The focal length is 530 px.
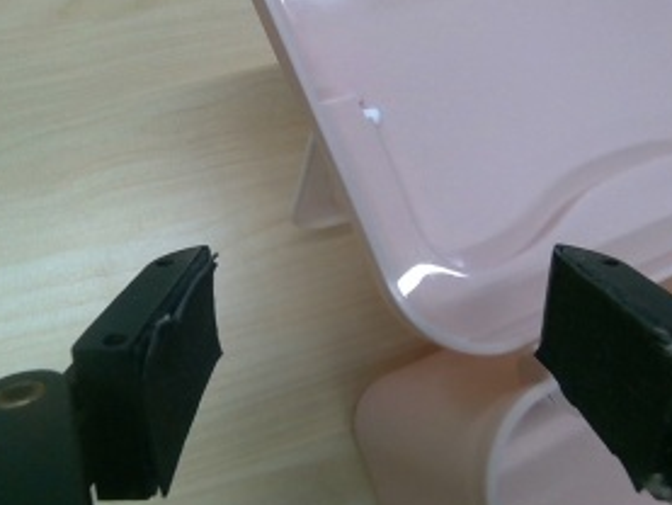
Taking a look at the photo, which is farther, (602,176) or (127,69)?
(127,69)

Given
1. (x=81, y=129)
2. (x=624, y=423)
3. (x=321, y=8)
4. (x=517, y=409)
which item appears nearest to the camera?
(x=624, y=423)

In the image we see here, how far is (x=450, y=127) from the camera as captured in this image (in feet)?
0.573

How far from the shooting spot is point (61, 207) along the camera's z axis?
0.223m

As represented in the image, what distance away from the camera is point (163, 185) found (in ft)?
0.774

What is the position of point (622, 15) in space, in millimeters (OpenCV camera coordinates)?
(113, -93, 207)

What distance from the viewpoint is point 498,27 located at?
191 millimetres

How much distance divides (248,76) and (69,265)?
4.75 inches

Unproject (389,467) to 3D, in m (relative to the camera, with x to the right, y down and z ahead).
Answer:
(0.020, 0.081, 0.198)

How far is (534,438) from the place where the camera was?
261 mm

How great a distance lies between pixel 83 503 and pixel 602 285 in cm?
7.7

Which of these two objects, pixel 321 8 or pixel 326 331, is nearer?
pixel 321 8

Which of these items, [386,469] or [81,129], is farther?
[81,129]

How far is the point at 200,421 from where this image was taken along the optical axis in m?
0.224

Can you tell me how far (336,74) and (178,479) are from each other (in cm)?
17.3

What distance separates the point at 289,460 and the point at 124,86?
18.4 centimetres

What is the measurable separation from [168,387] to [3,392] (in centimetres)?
2.1

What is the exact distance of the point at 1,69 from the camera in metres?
0.224

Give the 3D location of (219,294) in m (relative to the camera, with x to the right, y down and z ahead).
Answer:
(-0.052, 0.019, 0.235)

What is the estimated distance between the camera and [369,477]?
23.9cm

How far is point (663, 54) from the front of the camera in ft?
0.678

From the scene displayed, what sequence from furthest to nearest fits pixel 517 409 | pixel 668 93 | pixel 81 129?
pixel 81 129 → pixel 668 93 → pixel 517 409

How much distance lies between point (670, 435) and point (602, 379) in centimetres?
1.4
